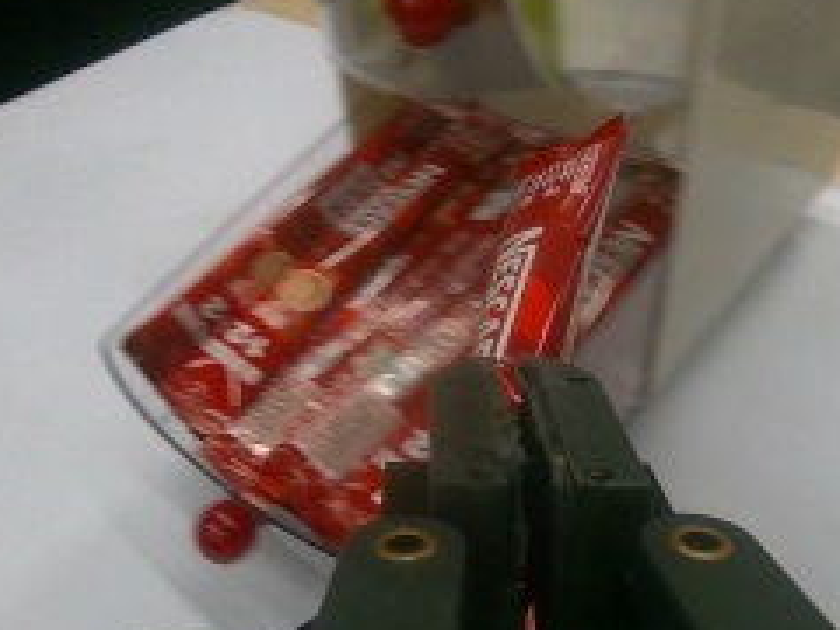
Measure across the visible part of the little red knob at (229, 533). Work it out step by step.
Real size: about 1.5 cm
Opposite edges: (206, 511), (246, 550)
Apparent size = sqrt((246 - 206)^2 + (550 - 511)^2) = 56 px
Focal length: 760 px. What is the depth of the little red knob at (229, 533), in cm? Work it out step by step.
Depth = focal length * real size / apparent size = 760 * 1.5 / 56 = 20.4 cm
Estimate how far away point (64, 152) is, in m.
0.434
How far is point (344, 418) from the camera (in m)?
0.199
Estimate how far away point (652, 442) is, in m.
0.255
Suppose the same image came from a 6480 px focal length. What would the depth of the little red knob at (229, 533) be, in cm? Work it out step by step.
Depth = focal length * real size / apparent size = 6480 * 1.5 / 56 = 173.6 cm
